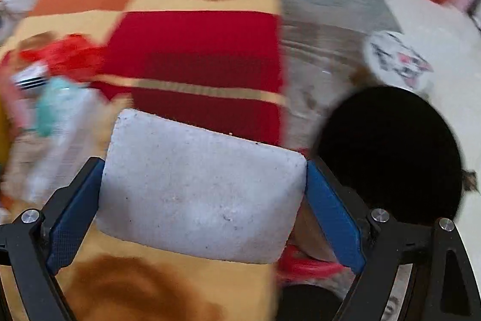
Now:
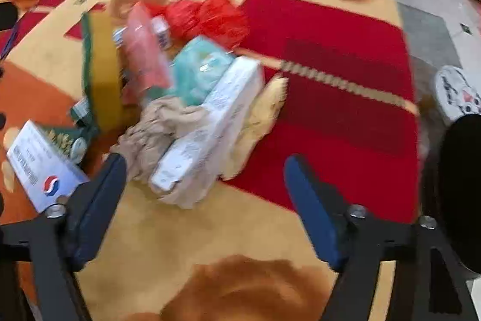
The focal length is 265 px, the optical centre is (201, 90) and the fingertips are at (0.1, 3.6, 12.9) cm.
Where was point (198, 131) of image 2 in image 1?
[47, 157]
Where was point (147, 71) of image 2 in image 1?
[17, 115]
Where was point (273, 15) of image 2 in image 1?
[140, 33]
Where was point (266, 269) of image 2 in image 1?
[125, 265]
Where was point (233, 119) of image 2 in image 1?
[79, 142]
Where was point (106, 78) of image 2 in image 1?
out of view
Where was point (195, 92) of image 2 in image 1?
[50, 124]
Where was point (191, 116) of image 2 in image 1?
[41, 147]
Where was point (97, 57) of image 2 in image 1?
out of view
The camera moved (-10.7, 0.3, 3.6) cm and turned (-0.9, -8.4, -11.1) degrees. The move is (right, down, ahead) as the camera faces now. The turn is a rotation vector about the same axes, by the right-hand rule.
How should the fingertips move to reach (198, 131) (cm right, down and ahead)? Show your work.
Match in image 1: (47, 157)
Lens distortion: too large to triangulate
Depth ~ 17.9 cm
Right of the camera = (x - centre x) * depth / focal length = (198 - 201) * 17.9 / 265 = -0.2 cm
Down from the camera = (y - centre y) * depth / focal length = (131 - 90) * 17.9 / 265 = 2.8 cm
Offset = (right, down, depth) - fingertips = (-0.2, 2.8, 17.9) - (0.1, 3.6, 12.9) = (-0.3, -0.8, 5.0) cm
If I closed now, would that point be between the fingertips? no
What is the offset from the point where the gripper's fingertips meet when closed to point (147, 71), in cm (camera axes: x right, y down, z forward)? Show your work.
Match in image 1: (17, 115)
Lens distortion: too large to triangulate
Depth ~ 19.6 cm
Right of the camera = (x - centre x) * depth / focal length = (147 - 201) * 19.6 / 265 = -4.0 cm
Down from the camera = (y - centre y) * depth / focal length = (71 - 90) * 19.6 / 265 = -1.4 cm
Offset = (right, down, depth) - fingertips = (-4.0, -1.4, 19.6) - (0.1, 3.6, 12.9) = (-4.1, -5.0, 6.7) cm
If I closed now, would that point be between the fingertips? no
